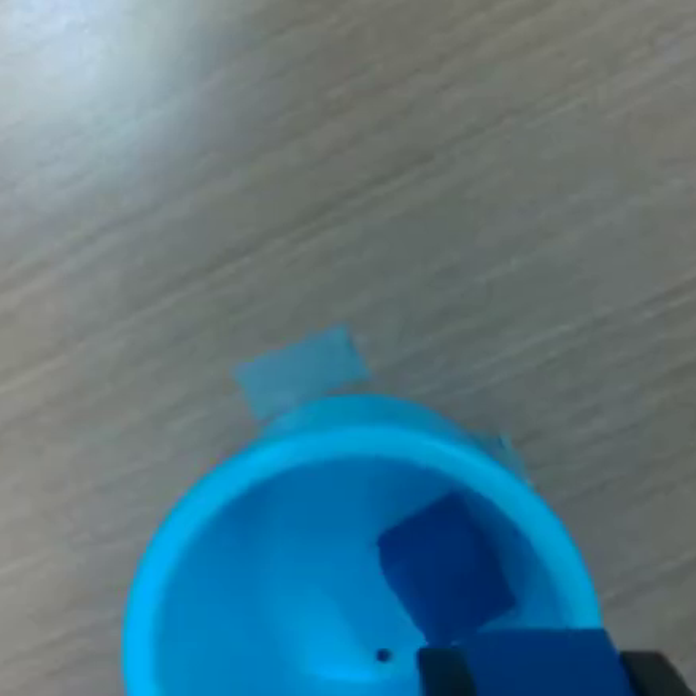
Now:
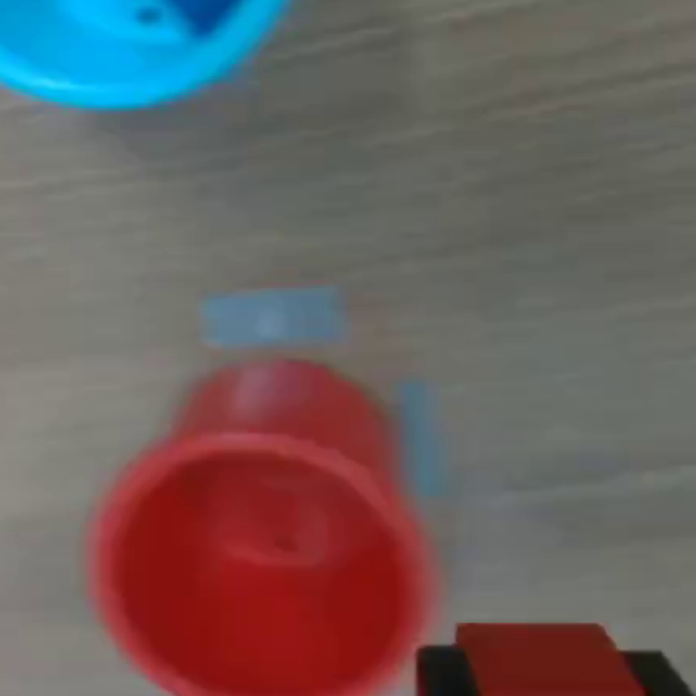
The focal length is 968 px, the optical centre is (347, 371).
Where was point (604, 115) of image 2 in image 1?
out of view
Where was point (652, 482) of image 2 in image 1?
out of view
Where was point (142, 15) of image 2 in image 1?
[363, 653]
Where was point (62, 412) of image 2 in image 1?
out of view
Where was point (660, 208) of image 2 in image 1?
out of view
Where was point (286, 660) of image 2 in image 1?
out of view
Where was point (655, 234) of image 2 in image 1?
out of view
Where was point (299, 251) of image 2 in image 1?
out of view
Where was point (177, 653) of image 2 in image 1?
out of view
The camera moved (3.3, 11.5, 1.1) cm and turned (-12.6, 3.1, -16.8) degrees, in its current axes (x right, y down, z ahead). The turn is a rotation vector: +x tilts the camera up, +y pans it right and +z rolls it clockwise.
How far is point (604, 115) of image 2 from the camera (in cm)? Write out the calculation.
Same point in image 1: out of view, so can't triangulate
Depth ≈ 28.7 cm
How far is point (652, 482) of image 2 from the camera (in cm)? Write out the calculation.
Same point in image 1: out of view, so can't triangulate
Depth ≈ 33.1 cm
